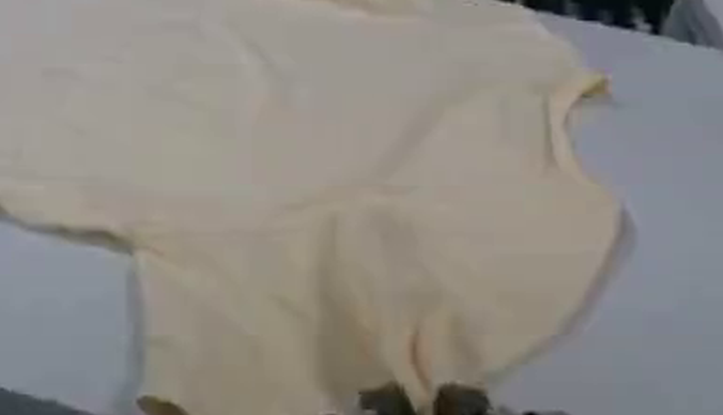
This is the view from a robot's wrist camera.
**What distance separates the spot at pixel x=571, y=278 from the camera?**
30.6 cm

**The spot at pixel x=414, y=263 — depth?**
30.2 cm

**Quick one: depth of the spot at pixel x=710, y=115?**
50.3 cm

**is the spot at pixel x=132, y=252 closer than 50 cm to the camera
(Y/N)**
Y

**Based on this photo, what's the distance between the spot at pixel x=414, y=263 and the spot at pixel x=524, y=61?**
31.2 cm

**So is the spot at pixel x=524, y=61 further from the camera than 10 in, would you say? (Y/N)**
Y

